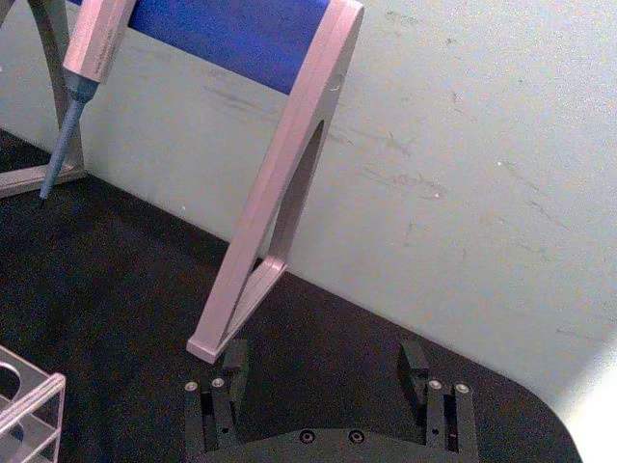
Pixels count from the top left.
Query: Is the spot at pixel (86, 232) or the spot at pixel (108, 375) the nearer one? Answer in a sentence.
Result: Of the spot at pixel (86, 232) and the spot at pixel (108, 375), the shallower in depth is the spot at pixel (108, 375).
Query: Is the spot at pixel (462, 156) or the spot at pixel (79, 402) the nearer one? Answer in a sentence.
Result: Of the spot at pixel (462, 156) and the spot at pixel (79, 402), the shallower in depth is the spot at pixel (79, 402).
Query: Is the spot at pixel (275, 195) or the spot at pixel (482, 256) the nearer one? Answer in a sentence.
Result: Of the spot at pixel (275, 195) and the spot at pixel (482, 256), the shallower in depth is the spot at pixel (275, 195).
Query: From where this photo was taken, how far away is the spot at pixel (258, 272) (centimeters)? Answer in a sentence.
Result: The camera sees the spot at pixel (258, 272) at a depth of 39.4 cm.
